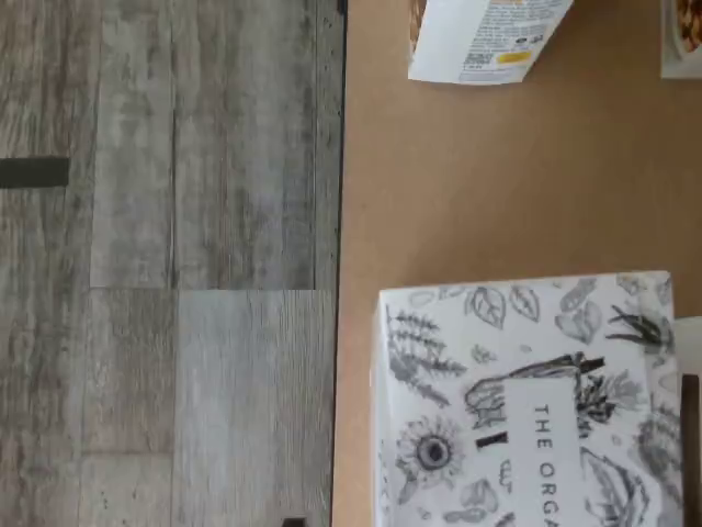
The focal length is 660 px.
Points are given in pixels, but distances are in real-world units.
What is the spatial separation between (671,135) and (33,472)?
1.297 feet

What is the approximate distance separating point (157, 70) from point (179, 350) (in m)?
0.17

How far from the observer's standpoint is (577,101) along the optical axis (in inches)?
13.17

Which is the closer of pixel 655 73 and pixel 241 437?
pixel 655 73

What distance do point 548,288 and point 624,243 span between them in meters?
0.21

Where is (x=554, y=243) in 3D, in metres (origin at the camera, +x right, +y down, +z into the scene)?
(0.096, -0.016, 0.328)

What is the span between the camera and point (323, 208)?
0.41 metres

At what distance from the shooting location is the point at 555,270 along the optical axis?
327 mm

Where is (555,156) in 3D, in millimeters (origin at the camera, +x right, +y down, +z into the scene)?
(98, -59, 332)

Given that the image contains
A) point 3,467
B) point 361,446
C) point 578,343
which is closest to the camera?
point 578,343

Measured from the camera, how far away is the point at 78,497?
38.5 centimetres

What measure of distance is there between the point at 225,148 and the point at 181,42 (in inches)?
2.87

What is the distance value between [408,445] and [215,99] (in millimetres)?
323

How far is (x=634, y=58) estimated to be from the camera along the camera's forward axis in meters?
0.34

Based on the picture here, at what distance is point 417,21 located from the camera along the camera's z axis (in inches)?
11.12

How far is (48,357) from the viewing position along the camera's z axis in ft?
1.29

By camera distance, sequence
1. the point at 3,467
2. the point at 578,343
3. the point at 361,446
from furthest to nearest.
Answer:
the point at 3,467 → the point at 361,446 → the point at 578,343

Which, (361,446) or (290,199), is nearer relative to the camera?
(361,446)

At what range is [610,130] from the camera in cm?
33.3

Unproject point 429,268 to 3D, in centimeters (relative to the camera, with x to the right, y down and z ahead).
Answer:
(3.4, -0.4, 32.7)

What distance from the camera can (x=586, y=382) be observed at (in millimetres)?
138

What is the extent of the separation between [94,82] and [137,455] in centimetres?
22.7

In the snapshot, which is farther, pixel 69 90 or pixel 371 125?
pixel 69 90
